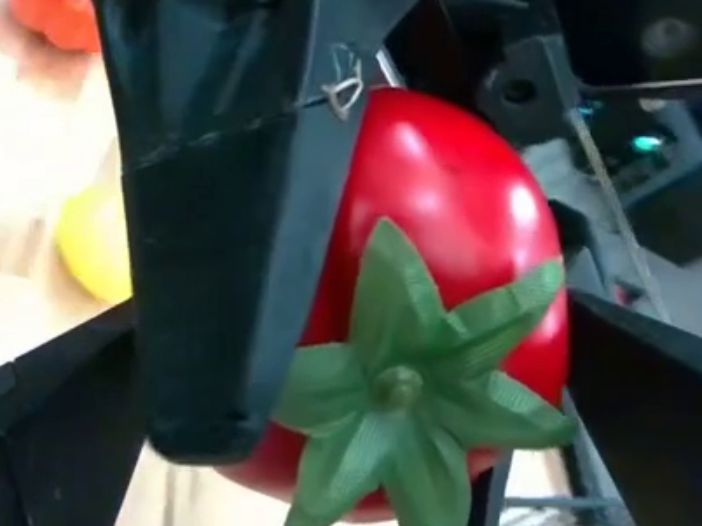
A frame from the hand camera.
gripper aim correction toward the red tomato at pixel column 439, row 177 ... Right 5 mm, up 35 mm.
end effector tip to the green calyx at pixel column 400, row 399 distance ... 39 mm.
